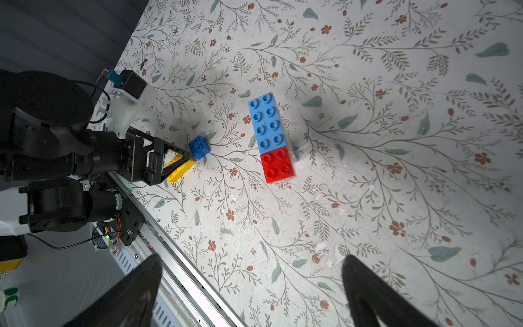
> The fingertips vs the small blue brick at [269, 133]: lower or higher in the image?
lower
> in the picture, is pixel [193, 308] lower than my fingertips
yes
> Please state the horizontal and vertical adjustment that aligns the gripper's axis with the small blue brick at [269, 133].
right 1.6 cm, up 2.1 cm
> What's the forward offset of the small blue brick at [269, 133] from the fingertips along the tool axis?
approximately 13.6 cm
